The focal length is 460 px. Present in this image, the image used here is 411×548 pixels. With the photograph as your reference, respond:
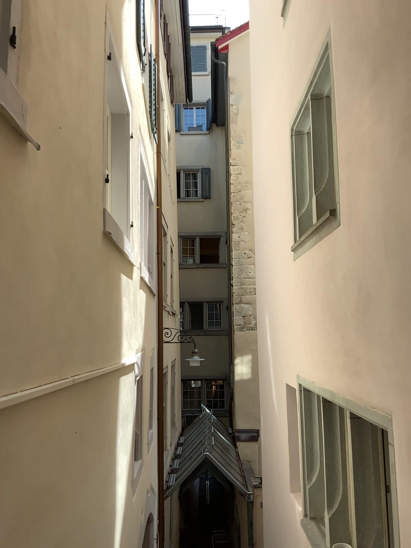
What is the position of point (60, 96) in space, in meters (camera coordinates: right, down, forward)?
(-0.69, -0.83, 2.14)

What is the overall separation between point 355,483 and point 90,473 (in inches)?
68.0

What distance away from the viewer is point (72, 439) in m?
2.26

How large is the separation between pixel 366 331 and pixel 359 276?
341 mm

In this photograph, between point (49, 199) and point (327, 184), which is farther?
point (327, 184)

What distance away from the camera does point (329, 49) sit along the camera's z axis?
3244 millimetres

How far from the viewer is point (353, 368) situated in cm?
286

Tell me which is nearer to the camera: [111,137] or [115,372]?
[115,372]

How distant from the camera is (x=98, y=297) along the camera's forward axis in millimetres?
2902

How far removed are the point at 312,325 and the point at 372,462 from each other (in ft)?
4.94

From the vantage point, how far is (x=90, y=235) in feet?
8.72

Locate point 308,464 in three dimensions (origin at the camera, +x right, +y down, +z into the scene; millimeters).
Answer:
(1030, 1941, 4609)

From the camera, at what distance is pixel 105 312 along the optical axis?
309 centimetres

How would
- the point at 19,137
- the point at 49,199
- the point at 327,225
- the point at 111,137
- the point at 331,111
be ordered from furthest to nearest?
1. the point at 111,137
2. the point at 327,225
3. the point at 331,111
4. the point at 49,199
5. the point at 19,137

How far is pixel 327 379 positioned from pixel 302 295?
1074 millimetres

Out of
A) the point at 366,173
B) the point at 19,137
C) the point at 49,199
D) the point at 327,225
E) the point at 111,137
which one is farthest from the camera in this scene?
the point at 111,137

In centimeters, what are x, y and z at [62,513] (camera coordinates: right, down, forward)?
(-65, 109, 207)

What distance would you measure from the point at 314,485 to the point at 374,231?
2.93 m

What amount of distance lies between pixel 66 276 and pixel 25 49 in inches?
38.5

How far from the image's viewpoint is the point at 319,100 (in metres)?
3.84

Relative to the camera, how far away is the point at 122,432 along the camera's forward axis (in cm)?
350

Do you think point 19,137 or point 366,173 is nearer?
point 19,137

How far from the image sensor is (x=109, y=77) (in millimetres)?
4246
